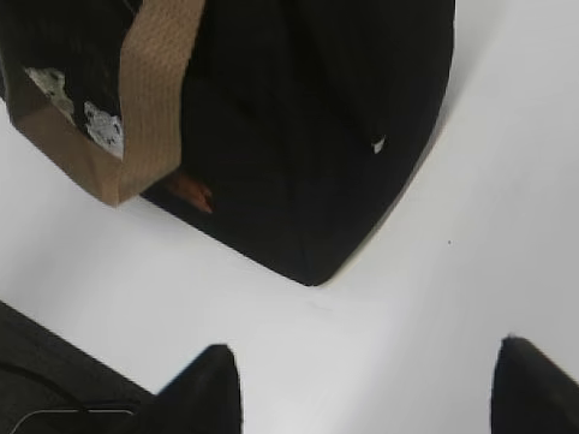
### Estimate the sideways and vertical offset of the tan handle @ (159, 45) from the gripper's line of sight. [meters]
The sideways and vertical offset from the gripper's axis to the tan handle @ (159, 45) is 0.074 metres left and 0.057 metres up.

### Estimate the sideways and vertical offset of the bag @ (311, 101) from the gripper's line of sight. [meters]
The sideways and vertical offset from the gripper's axis to the bag @ (311, 101) is 0.020 metres left and 0.036 metres up.

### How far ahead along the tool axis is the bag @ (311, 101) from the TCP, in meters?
Along the gripper's pointing direction, the bag @ (311, 101) lies ahead of the fingertips by 0.143 metres.

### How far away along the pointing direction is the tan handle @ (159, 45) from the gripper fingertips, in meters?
Ignoring sideways offset, the tan handle @ (159, 45) is ahead of the fingertips along the gripper's axis by 0.136 metres.

